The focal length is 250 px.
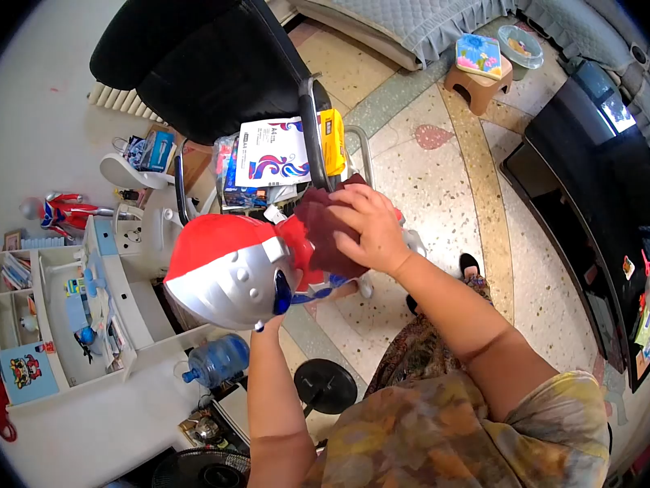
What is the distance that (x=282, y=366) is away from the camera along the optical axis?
1.093 ft

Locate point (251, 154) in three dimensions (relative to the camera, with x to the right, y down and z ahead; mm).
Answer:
(-241, -295, 762)

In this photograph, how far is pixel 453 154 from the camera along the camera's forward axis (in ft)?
3.331

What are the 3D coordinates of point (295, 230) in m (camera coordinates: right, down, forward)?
(-0.046, -0.021, 0.386)

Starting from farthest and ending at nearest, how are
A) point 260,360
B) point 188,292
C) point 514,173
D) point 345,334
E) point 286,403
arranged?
point 345,334, point 514,173, point 260,360, point 286,403, point 188,292

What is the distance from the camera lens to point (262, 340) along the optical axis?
0.348m

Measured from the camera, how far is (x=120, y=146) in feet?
3.850

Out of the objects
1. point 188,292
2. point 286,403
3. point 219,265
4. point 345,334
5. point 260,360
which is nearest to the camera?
point 188,292

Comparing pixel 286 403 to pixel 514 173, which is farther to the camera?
pixel 514 173

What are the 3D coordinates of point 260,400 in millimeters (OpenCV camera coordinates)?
(-93, 220, 296)

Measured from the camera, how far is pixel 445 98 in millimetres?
1012

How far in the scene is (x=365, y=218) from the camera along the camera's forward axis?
33.1 centimetres

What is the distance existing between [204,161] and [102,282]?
97.9 cm

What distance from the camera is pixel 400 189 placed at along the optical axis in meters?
1.125

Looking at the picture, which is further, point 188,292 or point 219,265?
point 219,265

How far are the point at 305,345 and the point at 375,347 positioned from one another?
1.289 feet

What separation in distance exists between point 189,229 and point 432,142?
3.730 feet

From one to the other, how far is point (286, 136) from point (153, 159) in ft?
3.340

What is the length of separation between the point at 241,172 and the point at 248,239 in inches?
22.82

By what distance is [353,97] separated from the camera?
3.931ft

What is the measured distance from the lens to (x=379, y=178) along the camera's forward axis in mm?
1149

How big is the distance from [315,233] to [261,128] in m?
0.615

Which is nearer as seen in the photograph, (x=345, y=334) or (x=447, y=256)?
(x=447, y=256)
